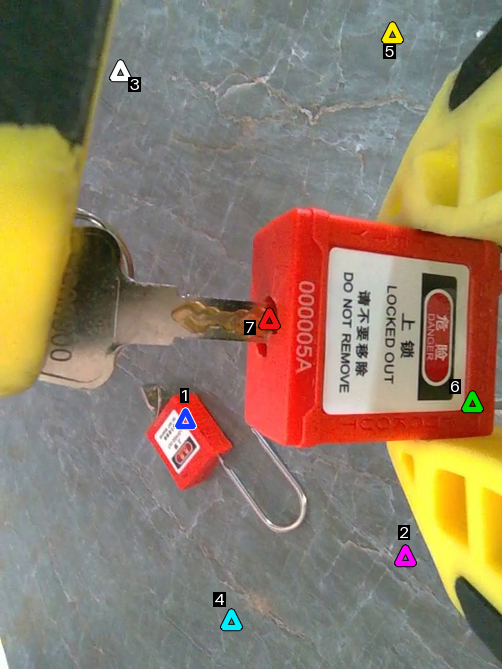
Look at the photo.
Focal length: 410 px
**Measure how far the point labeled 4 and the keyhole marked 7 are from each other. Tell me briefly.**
About 25.0 centimetres.

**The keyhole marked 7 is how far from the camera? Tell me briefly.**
Looks like 7.0 centimetres.

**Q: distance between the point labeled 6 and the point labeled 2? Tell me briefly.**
15.0 centimetres or so.

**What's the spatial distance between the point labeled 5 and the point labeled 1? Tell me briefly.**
roughly 23.0 centimetres

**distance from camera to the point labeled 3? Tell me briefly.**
The point labeled 3 sits about 32.9 centimetres away.

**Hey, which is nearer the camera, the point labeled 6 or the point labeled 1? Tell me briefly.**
The point labeled 6 sits closer.

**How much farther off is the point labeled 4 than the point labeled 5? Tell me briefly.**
Around 5.0 centimetres deeper.

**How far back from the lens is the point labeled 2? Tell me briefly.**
Approximately 19.0 centimetres.

